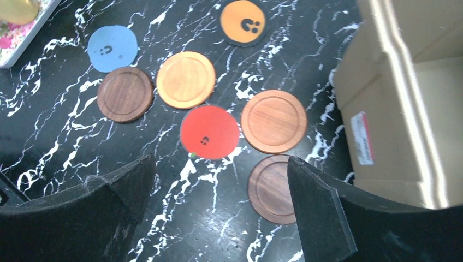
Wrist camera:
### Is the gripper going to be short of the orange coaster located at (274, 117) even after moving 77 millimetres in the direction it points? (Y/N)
Y

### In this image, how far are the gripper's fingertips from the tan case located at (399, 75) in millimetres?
130

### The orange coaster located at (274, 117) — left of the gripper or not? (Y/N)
N

